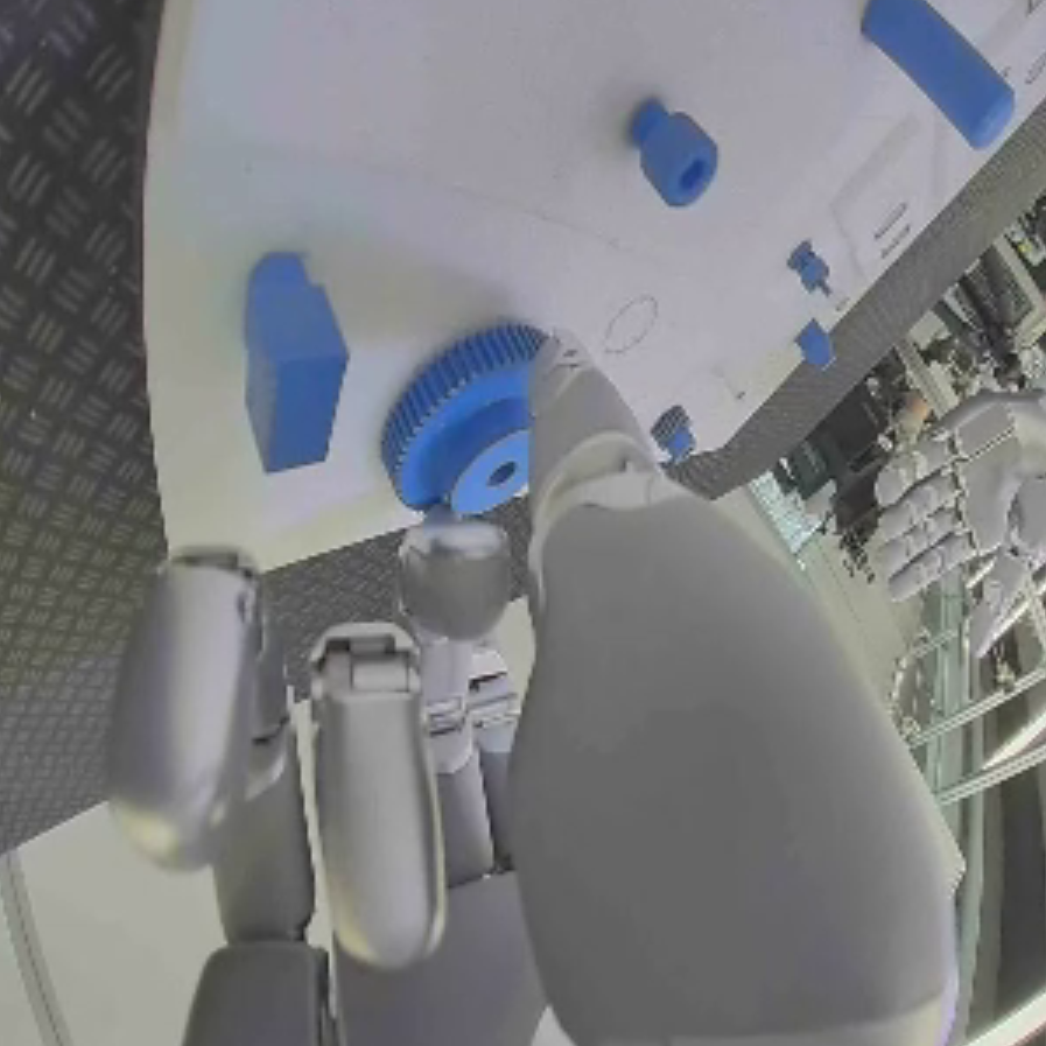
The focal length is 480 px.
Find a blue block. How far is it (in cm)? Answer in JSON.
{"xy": [295, 351], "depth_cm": 6.0}
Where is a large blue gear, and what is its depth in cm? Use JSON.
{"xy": [453, 439], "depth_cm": 12.0}
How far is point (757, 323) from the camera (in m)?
0.225
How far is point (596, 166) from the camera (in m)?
0.090
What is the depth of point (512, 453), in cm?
12.9
